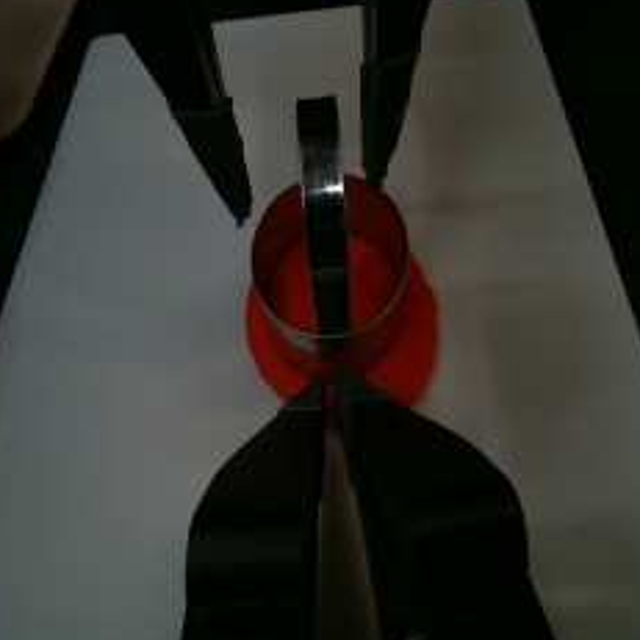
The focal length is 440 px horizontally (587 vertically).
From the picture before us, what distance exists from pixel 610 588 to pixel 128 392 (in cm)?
17.2

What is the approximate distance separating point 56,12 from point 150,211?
16.4cm

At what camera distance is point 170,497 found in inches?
5.99

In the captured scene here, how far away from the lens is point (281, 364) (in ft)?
0.495

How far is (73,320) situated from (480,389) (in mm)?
168

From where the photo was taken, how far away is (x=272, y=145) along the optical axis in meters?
0.215

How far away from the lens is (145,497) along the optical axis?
15.3cm

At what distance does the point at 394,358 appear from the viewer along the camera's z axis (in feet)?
0.490

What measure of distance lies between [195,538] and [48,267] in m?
0.172

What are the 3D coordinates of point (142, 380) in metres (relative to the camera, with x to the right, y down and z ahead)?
(-0.070, 0.018, 0.171)

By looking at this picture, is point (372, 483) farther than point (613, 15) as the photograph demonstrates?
No

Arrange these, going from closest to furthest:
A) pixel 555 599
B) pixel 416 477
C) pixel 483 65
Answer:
pixel 416 477 < pixel 555 599 < pixel 483 65

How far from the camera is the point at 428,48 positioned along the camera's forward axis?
0.758 feet

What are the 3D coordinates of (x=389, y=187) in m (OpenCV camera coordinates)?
(0.032, -0.045, 0.197)

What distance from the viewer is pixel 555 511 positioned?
0.137m

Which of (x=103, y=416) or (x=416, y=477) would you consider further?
(x=103, y=416)

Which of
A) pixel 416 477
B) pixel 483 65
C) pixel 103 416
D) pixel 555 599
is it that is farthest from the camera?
pixel 483 65

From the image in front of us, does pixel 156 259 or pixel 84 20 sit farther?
pixel 84 20

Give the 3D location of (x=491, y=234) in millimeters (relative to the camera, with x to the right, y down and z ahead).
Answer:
(72, -27, 181)

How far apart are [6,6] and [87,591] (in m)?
0.307

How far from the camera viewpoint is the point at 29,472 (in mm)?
161

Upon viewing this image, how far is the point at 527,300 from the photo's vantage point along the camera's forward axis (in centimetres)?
16.7

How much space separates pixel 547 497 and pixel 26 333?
209mm
